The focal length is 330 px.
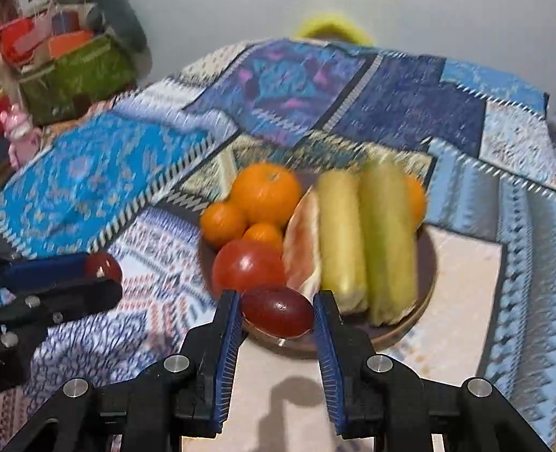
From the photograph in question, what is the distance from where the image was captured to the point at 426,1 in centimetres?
93.2

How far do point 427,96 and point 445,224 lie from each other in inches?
9.40

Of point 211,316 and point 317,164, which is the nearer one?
point 211,316

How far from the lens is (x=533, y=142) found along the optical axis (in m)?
0.347

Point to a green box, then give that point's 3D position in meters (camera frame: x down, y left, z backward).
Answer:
[78,80], at (-0.637, 0.873, -1.171)

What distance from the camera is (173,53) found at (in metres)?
1.398

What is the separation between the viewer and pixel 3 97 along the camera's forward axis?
0.726m

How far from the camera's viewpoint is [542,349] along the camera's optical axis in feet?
0.608

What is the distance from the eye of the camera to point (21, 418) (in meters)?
0.164

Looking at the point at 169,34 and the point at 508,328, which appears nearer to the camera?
the point at 508,328

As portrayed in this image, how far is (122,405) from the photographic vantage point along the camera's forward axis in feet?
0.209

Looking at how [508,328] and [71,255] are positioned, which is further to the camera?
[508,328]

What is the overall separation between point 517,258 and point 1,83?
6.258 ft

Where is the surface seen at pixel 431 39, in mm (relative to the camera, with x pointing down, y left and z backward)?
(-709, -590, -1036)

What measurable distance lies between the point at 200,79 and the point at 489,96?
1.543 feet

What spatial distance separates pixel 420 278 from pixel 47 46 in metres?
1.537

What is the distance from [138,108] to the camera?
18.52 inches

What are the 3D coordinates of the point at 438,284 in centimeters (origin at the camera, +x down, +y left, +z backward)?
(4.7, -13.0, -24.5)
